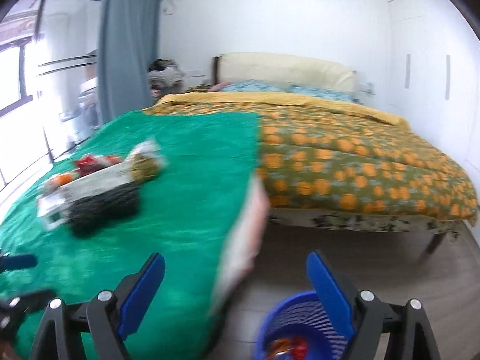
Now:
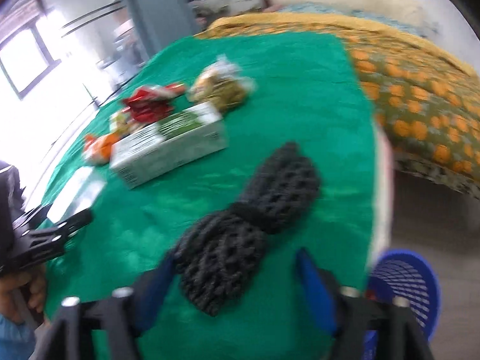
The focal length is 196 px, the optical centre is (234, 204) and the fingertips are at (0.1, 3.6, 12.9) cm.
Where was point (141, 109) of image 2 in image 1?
[86, 172]
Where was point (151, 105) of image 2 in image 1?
[93, 170]
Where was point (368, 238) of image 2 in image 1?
[213, 259]
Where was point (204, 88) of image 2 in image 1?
[130, 162]
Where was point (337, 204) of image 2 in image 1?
[197, 239]
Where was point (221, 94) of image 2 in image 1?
[141, 168]
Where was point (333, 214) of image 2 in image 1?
[192, 244]
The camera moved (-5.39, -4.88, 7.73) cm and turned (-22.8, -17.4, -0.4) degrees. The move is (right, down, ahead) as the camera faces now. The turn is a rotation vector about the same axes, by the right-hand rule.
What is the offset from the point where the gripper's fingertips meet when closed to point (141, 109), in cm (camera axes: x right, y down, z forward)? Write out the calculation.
In image 1: (86, 172)
Lens distortion: too large to triangulate
Estimated depth ≈ 24.3 cm
Right of the camera ≈ -13.7 cm
Down from the camera ≈ -14.1 cm
Offset = (right, down, depth) - fingertips = (-13.7, -14.1, 24.3) - (0.1, 3.6, 12.9) = (-13.8, -17.7, 11.4) cm
Is that point where the fingertips would close? no
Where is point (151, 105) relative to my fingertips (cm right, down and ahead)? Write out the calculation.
In image 1: (93, 170)
Lens distortion: too large to triangulate
Estimated depth ≈ 25.0 cm
Right of the camera ≈ -12.5 cm
Down from the camera ≈ -14.9 cm
Offset = (right, down, depth) - fingertips = (-12.5, -14.9, 25.0) - (0.1, 3.6, 12.9) = (-12.6, -18.5, 12.1) cm
Is that point where the fingertips would close? no
